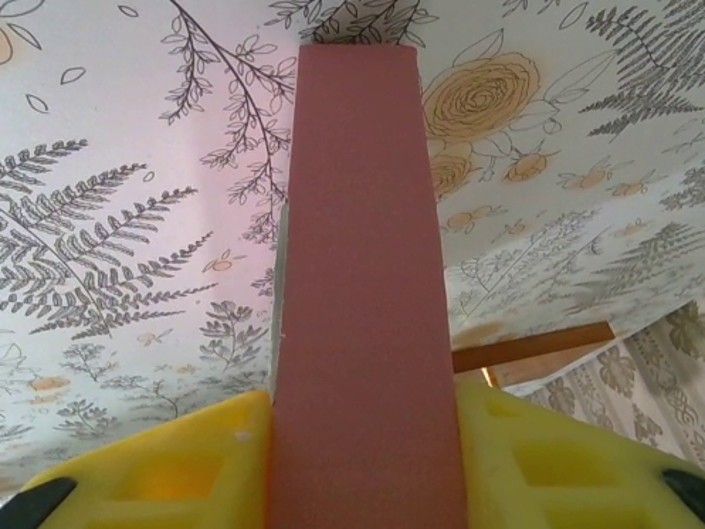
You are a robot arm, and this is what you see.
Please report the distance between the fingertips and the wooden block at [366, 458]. 0.019 metres.
